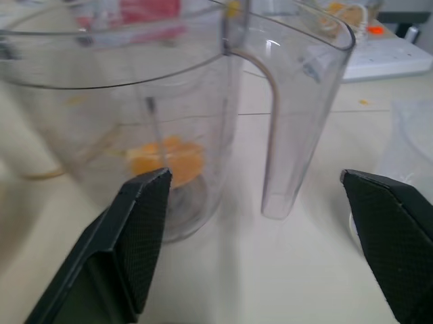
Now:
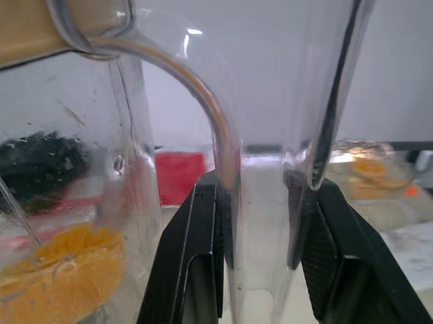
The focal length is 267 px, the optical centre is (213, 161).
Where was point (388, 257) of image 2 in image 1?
on the gripper
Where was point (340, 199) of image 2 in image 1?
on the gripper
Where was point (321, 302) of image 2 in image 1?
on the gripper
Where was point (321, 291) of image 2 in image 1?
on the gripper
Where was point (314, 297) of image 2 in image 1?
on the gripper
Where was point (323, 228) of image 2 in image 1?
on the gripper
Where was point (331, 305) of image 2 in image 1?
on the gripper
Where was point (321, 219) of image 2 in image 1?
on the gripper
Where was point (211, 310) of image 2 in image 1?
on the gripper
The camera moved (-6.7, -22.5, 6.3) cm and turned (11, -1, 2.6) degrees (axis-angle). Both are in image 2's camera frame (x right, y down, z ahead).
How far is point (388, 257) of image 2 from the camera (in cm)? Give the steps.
Match in image 1: it moves with the camera, so can't triangulate
Estimated depth ≈ 6.1 cm
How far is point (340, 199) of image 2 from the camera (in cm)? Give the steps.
Match in image 1: it moves with the camera, so can't triangulate
Estimated depth ≈ 7.1 cm
